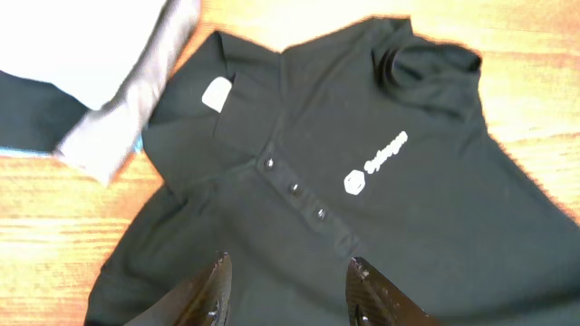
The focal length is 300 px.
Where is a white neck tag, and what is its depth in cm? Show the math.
Pixel: (214, 98)
Opposite edges: (210, 106), (224, 78)
Apparent size = sqrt((224 - 210)**2 + (106 - 78)**2) = 31 px
True size ~ 3.3 cm
Depth = focal length * true size / apparent size = 300 * 3.3 / 31 = 31.9 cm
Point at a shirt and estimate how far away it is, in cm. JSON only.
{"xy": [345, 164], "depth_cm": 31.5}
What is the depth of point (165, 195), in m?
0.287
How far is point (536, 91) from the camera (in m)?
0.383
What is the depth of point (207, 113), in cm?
29.8
